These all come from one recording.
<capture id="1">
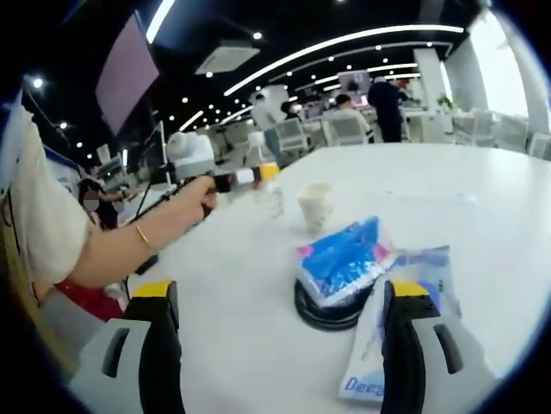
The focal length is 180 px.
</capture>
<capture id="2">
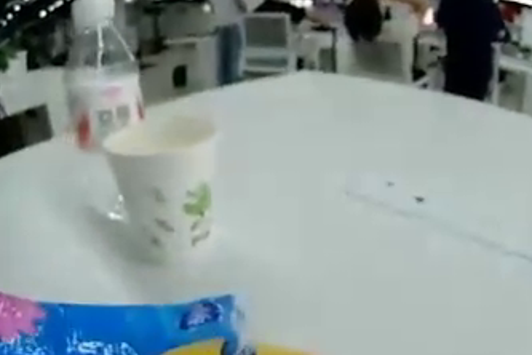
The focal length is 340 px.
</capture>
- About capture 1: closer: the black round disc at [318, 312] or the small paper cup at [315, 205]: The black round disc.
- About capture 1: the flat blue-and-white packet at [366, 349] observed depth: 4.8 inches.
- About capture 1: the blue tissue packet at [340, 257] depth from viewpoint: 8.4 inches.
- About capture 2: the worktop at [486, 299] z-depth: 6.1 inches.
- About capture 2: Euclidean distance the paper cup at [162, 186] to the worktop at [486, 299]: 8.0 inches.
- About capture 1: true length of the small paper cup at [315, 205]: 3.8 inches.
